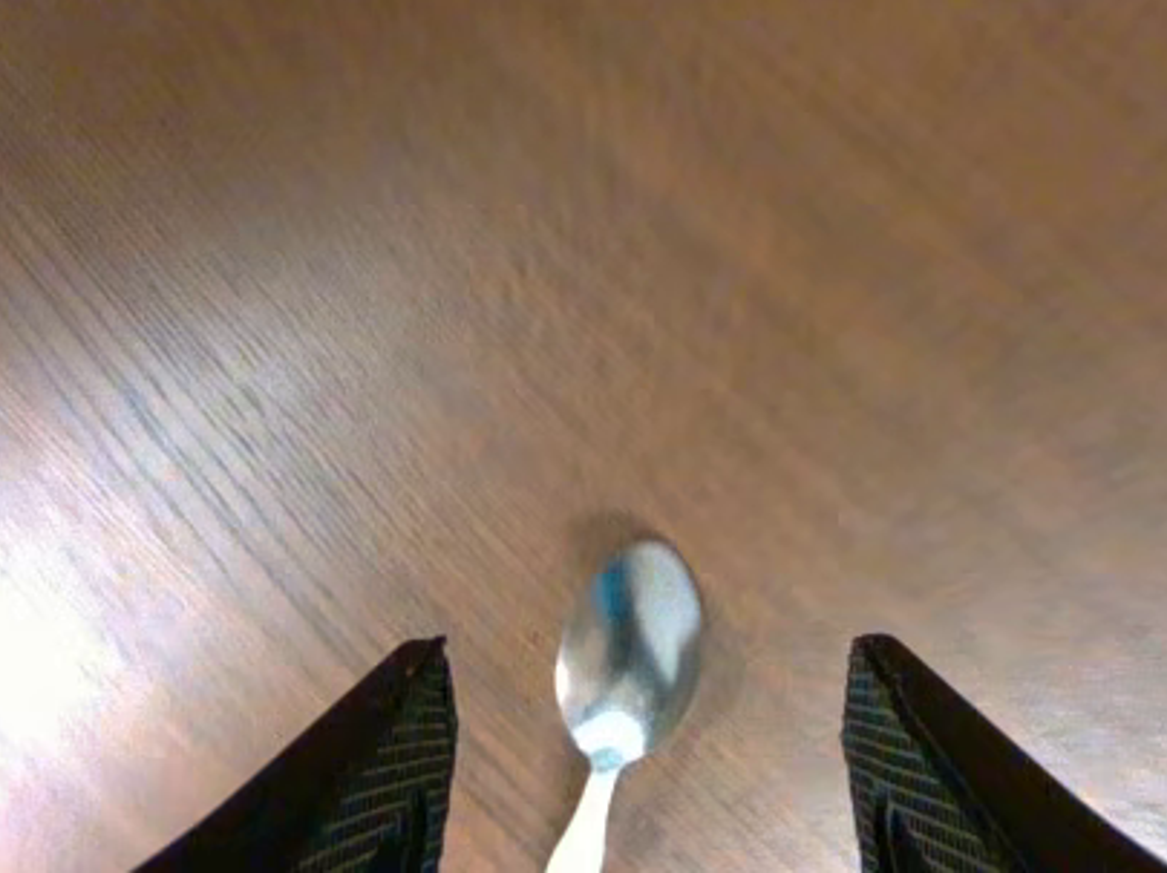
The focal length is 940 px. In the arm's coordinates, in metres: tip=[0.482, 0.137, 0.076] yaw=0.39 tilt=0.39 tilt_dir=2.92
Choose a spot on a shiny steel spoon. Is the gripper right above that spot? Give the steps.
Shiny steel spoon: at (638, 618)
Spot straight below the gripper: (793, 449)
Offset right in the picture ≈ -0.029 m
Offset up in the picture ≈ -0.040 m
Picture right, in the arm's axes = (cos(yaw), sin(yaw)) = (cos(0.39), sin(0.39)) = (0.925, 0.380)
Picture up, in the arm's axes = (-sin(yaw), cos(yaw)) = (-0.380, 0.925)
Move = offset right · picture right + offset up · picture up = -0.029 · (0.925, 0.380) + (-0.040) · (-0.380, 0.925) = (-0.012, -0.048) m
Goal = tip + move = (0.482, 0.137) + (-0.012, -0.048) = (0.470, 0.089) m
Distance to move = √((-0.012)² + (-0.048)²) = 0.049 m
Lined up (within 0.02 m)? 0.049 ≥ 0.02, so no
